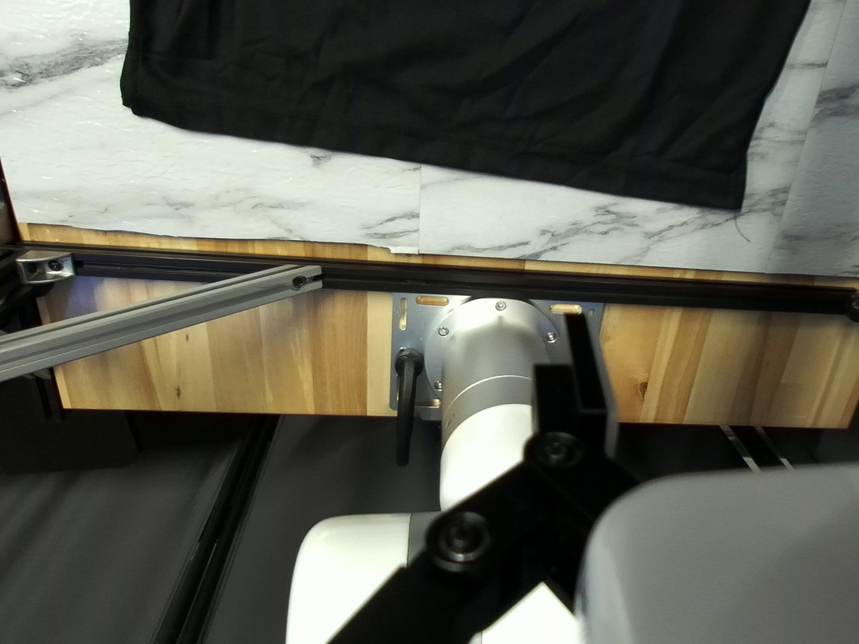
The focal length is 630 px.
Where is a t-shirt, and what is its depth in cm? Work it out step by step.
Position in the image: (593, 95)
Edge pixels: (124, 104), (762, 104)
Size in the image = 762 - 124 = 638 px
True size: about 47.2 cm
Distance from the camera = focal length * true size / size in the image = 630 * 47.2 / 638 = 46.6 cm
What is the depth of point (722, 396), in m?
0.627
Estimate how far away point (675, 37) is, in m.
0.459
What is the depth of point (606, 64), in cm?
46.5
